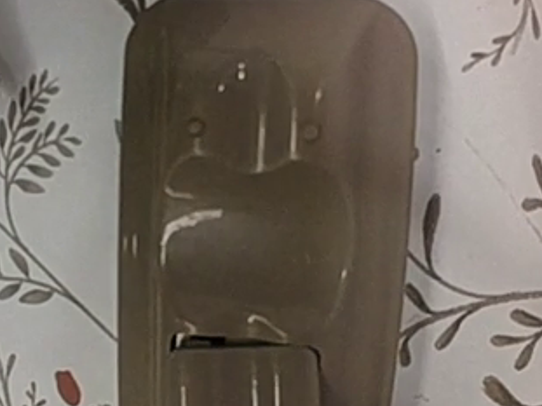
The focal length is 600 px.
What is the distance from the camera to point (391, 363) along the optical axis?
9.6 cm

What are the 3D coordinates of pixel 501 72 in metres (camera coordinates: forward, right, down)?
(0.105, 0.044, -0.025)

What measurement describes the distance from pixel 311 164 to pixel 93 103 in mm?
51

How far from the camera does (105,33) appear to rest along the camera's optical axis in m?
0.113

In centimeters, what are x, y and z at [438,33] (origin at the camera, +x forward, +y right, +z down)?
(10.6, 3.2, -3.2)

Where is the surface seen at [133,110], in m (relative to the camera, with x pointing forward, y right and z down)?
(0.095, -0.023, -0.015)

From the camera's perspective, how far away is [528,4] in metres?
0.104

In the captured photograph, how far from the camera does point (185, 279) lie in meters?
0.090

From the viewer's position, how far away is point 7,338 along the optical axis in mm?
122

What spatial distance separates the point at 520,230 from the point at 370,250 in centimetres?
3.7

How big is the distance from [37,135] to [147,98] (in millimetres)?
37

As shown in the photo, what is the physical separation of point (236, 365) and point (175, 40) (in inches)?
2.01

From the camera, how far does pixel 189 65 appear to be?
9.0cm

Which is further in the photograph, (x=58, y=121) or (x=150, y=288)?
(x=58, y=121)

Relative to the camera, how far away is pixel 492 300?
109mm

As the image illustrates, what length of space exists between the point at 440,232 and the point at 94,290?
2.74 inches

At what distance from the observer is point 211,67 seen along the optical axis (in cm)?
8.9

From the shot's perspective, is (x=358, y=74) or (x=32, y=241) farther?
(x=32, y=241)

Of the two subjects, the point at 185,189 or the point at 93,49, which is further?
the point at 93,49

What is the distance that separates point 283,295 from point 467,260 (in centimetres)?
4.1

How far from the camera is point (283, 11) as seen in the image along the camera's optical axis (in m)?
0.090
